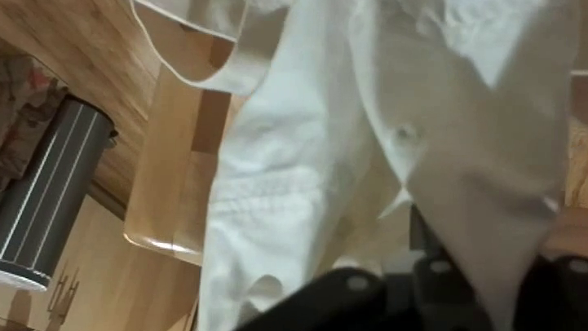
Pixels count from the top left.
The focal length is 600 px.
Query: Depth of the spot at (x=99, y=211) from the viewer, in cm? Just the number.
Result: 287.1
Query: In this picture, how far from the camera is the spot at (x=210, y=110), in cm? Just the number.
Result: 31.4
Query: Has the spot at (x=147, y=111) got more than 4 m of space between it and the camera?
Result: no
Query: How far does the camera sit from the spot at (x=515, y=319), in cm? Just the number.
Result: 11.8
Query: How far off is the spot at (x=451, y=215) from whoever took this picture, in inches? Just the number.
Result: 5.1
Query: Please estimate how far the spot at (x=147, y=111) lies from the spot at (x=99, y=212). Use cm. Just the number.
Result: 94.7
